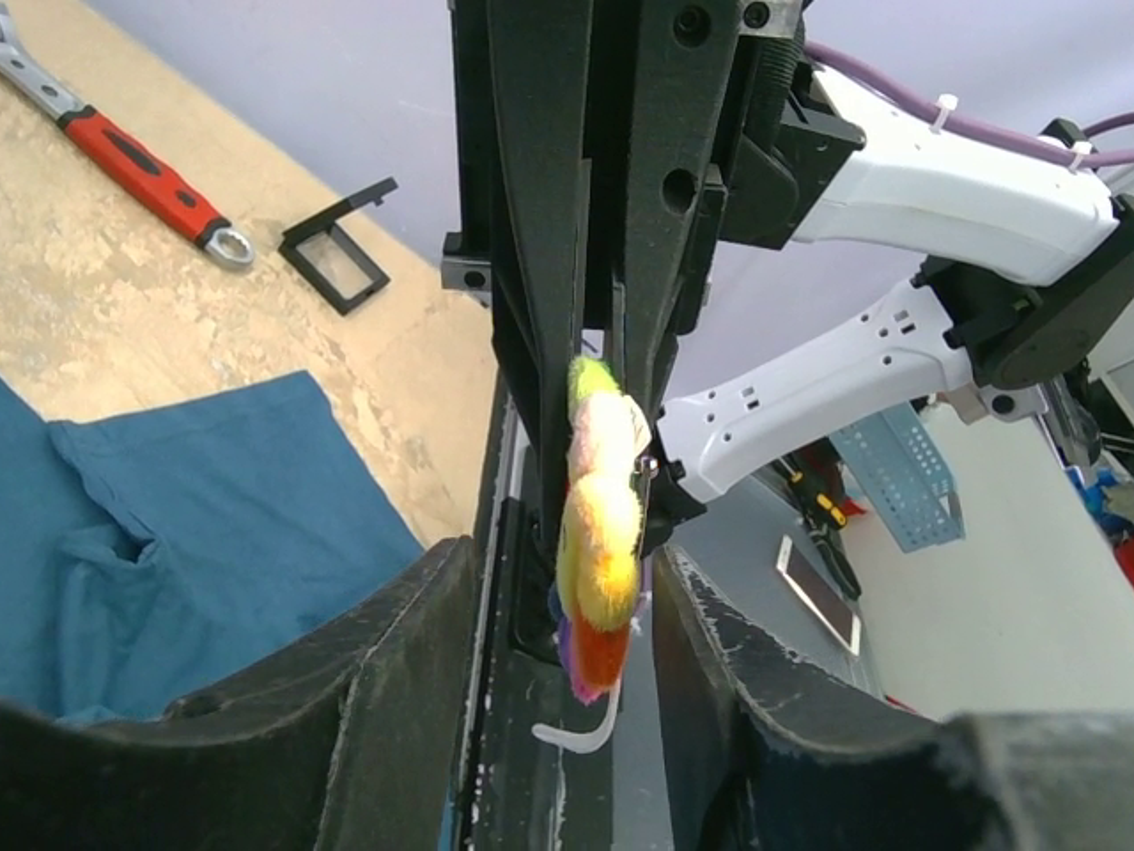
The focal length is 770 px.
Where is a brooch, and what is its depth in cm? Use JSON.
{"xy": [605, 532], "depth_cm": 13.8}
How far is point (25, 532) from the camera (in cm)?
34.9
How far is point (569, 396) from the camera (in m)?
0.16
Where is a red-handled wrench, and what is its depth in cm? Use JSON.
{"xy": [105, 142], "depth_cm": 49.1}
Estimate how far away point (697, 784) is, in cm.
7.6
